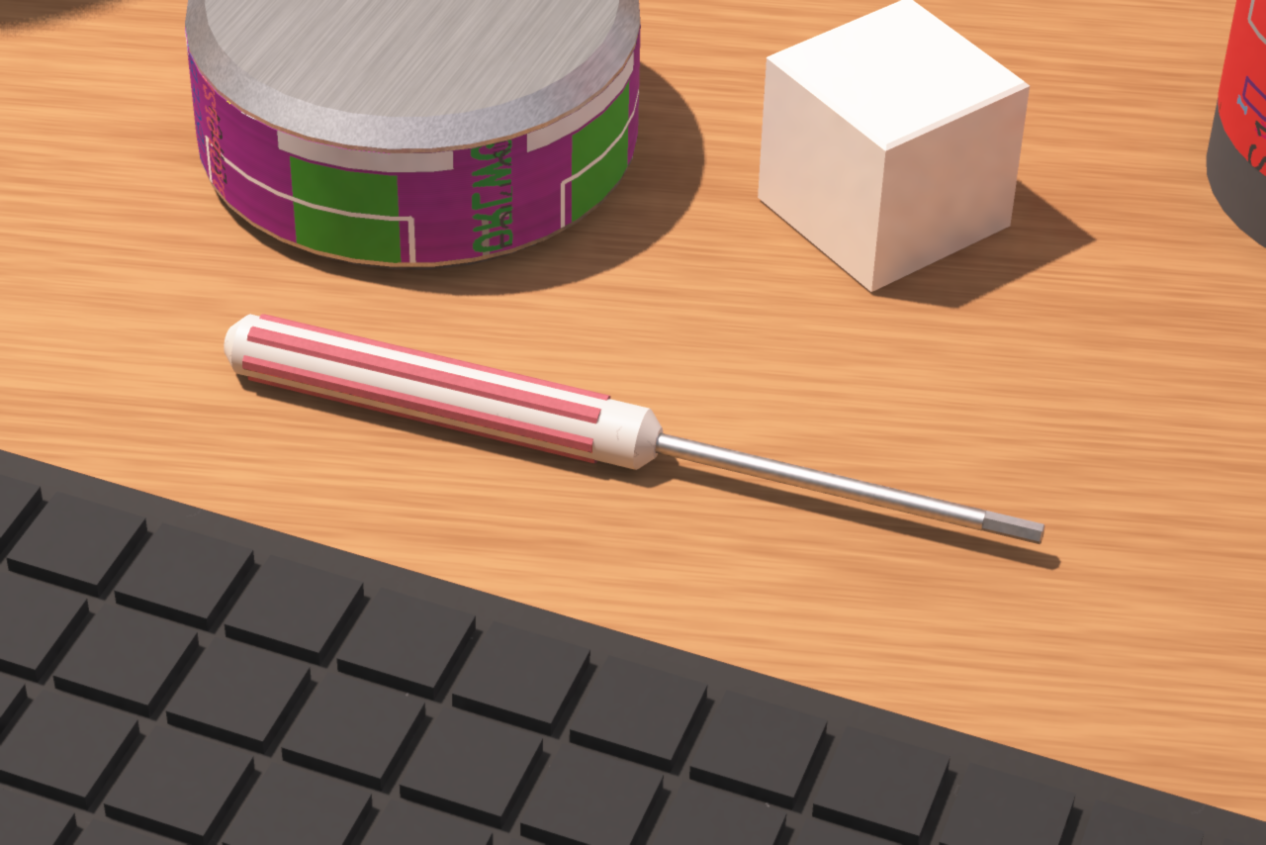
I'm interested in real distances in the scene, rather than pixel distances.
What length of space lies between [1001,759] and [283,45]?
192 mm

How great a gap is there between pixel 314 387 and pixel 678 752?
0.110 meters

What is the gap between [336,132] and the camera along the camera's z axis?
19.64 inches

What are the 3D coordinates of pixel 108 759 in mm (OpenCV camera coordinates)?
(-77, 49, 412)

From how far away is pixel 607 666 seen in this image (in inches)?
16.84

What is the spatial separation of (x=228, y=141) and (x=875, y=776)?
7.16 inches

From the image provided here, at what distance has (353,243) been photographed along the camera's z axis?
51.4cm

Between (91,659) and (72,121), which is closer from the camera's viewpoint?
(91,659)

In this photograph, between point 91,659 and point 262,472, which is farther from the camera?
point 262,472

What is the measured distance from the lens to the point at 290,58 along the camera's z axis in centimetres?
51.0

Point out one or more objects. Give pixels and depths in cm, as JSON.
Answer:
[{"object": "cube", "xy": [890, 142], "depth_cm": 49.7}]

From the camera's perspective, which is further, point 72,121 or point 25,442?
point 72,121

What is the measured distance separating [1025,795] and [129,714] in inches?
5.25

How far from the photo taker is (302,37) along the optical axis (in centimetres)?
51.5

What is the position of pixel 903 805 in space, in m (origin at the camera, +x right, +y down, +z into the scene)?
(0.039, 0.055, 0.409)

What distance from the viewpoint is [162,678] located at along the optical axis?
16.70 inches

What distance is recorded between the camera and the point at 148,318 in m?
0.510

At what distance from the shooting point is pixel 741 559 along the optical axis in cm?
46.9
